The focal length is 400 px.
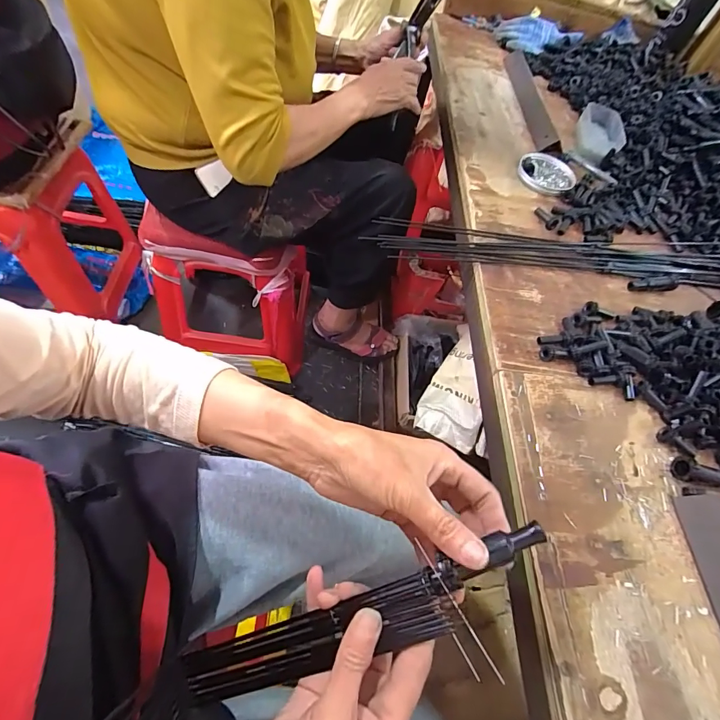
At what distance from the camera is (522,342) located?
45.8 centimetres

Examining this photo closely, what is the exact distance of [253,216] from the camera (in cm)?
69.5

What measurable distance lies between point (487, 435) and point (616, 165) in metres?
0.542

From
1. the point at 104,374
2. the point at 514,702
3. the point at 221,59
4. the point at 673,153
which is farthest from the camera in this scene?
the point at 514,702

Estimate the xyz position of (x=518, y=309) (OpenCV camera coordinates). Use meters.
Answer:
(0.192, -0.061, 0.484)

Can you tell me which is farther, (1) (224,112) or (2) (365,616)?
(1) (224,112)

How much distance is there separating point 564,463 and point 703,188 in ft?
1.900

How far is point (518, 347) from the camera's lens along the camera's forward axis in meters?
0.453

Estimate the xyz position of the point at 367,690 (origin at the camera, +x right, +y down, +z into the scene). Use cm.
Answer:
(0.5, 21.1, 25.5)

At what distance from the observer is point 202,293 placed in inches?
50.36

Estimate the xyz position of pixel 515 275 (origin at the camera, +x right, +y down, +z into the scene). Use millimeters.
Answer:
(199, -108, 512)

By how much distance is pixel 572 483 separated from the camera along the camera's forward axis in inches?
15.08

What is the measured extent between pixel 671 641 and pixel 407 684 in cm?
24.3

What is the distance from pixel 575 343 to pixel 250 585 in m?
0.427

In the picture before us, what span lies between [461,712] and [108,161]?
73.04 inches

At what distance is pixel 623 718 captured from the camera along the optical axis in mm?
293

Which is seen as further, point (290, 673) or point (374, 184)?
point (374, 184)

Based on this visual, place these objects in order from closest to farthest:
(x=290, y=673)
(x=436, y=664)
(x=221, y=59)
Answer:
(x=290, y=673) < (x=221, y=59) < (x=436, y=664)

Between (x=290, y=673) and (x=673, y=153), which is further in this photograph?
(x=673, y=153)

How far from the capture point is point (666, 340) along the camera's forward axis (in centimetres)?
46.4

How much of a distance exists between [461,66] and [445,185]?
308 millimetres

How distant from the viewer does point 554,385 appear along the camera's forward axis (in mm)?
436

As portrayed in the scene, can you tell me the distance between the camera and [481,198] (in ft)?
1.886
